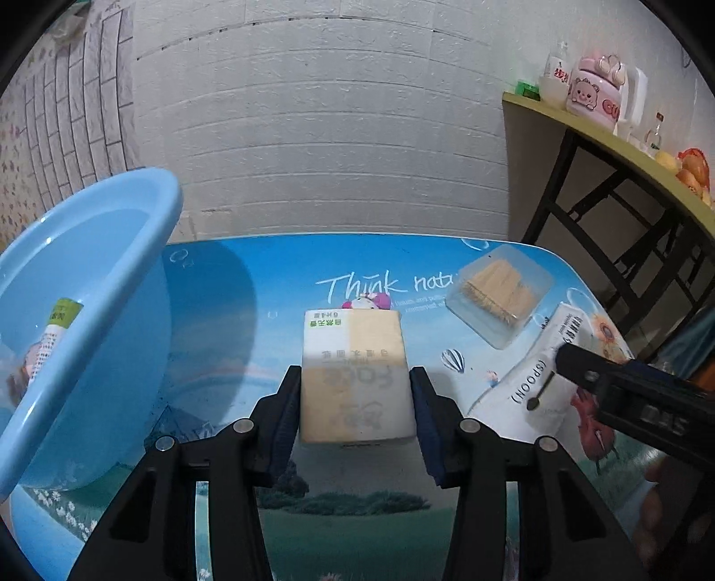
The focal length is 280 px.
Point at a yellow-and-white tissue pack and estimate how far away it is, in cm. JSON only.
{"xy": [352, 371], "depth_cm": 11.1}
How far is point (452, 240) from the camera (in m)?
0.272
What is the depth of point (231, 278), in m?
0.205
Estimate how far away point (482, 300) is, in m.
0.197
